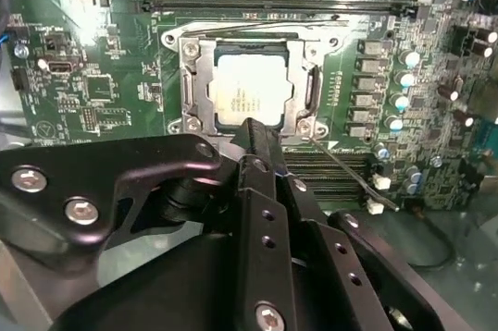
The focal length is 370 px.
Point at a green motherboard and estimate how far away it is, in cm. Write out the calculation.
Position in the image: (356, 46)
Edges: (12, 74), (489, 74)
Size in the image = 489 - 12 = 477 px
Actual size ~ 29.1 cm
Distance from the camera = focal length * actual size / size in the image = 370 * 29.1 / 477 = 22.6 cm
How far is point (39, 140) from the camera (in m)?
0.246
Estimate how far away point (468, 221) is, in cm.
25.2
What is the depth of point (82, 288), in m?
0.067
